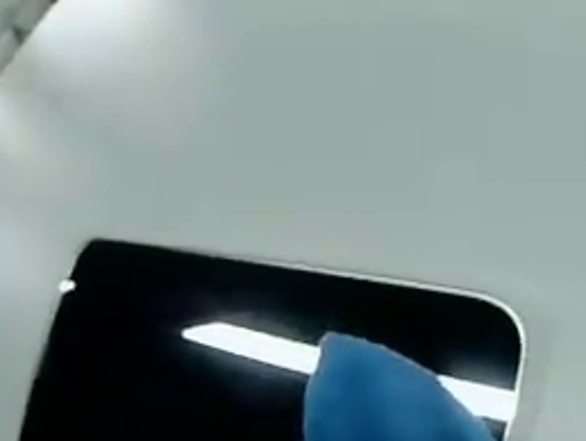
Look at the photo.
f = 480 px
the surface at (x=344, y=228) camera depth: 7.1 inches
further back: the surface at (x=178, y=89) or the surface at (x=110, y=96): the surface at (x=110, y=96)
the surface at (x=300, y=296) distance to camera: 6.6 inches
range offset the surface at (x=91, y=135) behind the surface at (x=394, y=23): 3.6 inches
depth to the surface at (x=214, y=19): 12.9 inches
